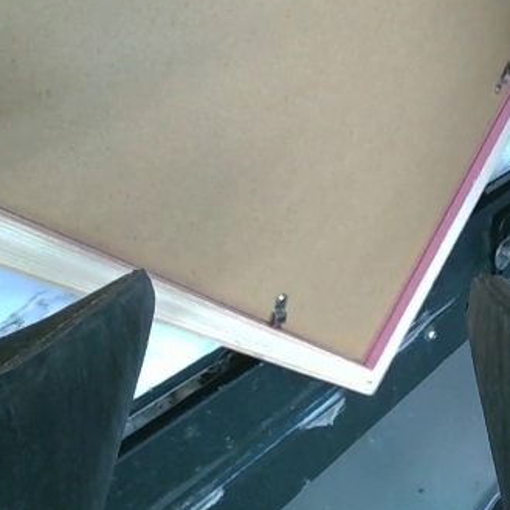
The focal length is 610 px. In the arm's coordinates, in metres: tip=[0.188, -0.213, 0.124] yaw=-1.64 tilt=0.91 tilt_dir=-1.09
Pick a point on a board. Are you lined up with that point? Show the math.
Board: pixel (202, 62)
Going straight down, the gripper lands at: (108, 184)
Offset right in the picture ≈ 0.043 m
Offset up in the picture ≈ 0.035 m
Picture right, in the arm's axes = (cos(yaw), sin(yaw)) = (cos(-1.64), sin(-1.64)) = (-0.069, -0.998)
Picture up, in the arm's axes = (-sin(yaw), cos(yaw)) = (0.998, -0.069)
Move = offset right · picture right + offset up · picture up = 0.043 · (-0.069, -0.998) + 0.035 · (0.998, -0.069) = (0.032, -0.045) m
Goal = tip + move = (0.188, -0.213) + (0.032, -0.045) = (0.220, -0.258) m
Length of the move = √(0.032² + (-0.045)²) = 0.055 m
Lined up (within 0.02 m)? 0.055 ≥ 0.02, so no
